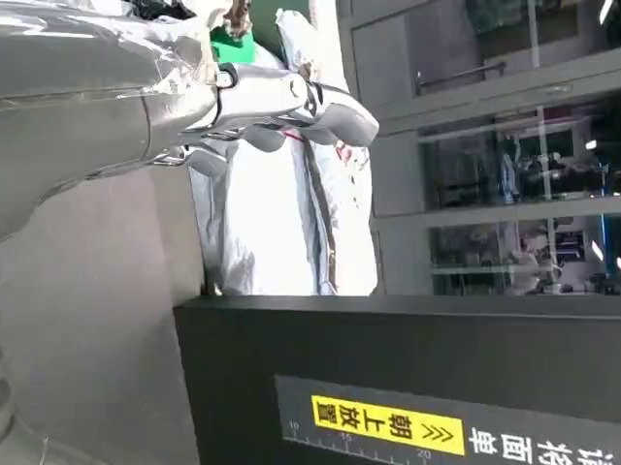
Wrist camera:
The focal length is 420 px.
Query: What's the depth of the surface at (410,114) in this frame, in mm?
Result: Around 2128 millimeters
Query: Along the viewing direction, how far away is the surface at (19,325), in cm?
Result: Around 21.9 centimeters
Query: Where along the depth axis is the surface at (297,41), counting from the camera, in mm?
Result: Around 465 millimeters
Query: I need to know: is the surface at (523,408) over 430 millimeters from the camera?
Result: Nope
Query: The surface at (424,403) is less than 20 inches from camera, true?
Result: Yep
